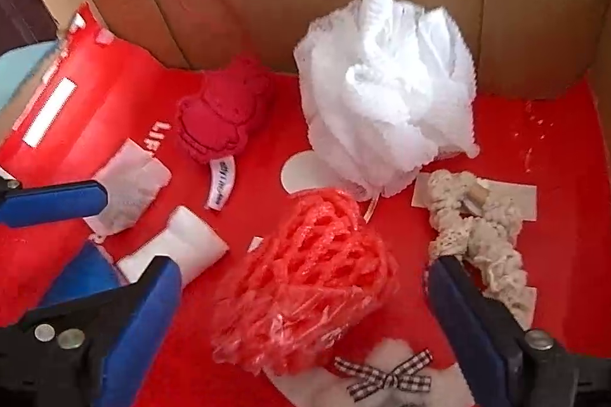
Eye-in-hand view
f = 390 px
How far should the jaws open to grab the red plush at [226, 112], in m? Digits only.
0.043
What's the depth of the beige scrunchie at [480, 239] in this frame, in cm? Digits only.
14.4
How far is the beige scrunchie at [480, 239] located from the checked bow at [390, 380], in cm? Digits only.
6.6
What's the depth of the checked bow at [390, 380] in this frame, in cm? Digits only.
12.6
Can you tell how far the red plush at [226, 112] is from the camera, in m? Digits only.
0.212
